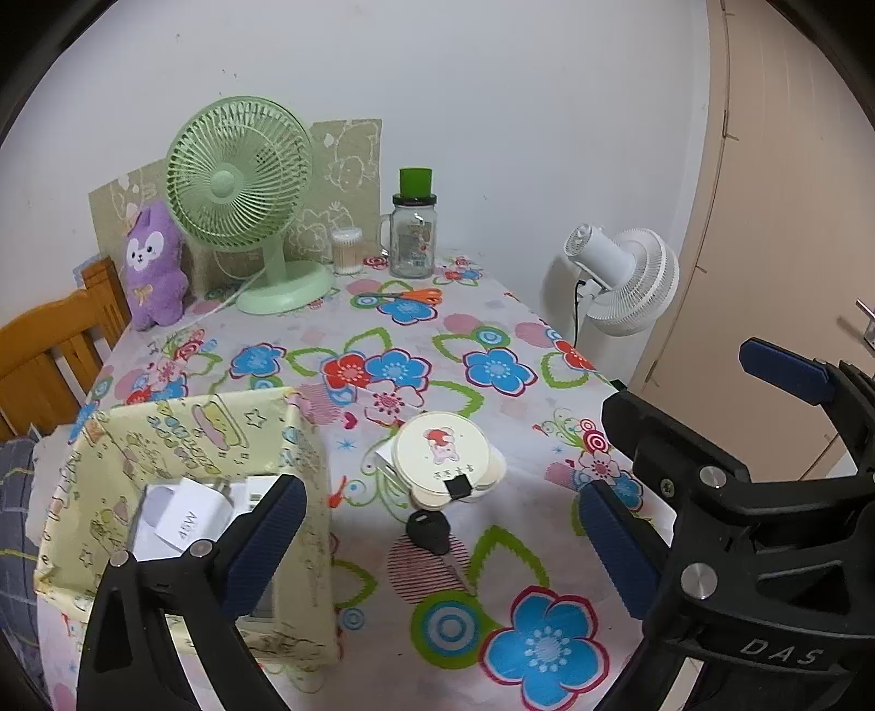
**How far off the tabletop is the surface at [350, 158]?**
202 mm.

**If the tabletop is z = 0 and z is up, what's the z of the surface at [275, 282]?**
25 mm.

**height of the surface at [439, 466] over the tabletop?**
32 mm.

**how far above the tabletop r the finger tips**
119 mm.

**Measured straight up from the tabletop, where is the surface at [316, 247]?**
33 mm.

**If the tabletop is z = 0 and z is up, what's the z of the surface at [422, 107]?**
305 mm.

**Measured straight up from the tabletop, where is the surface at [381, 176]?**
163 mm.

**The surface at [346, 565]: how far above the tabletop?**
0 mm.

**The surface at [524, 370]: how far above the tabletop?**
0 mm.

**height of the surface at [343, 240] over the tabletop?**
62 mm.

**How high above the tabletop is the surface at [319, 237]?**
53 mm.

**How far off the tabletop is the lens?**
231 mm.

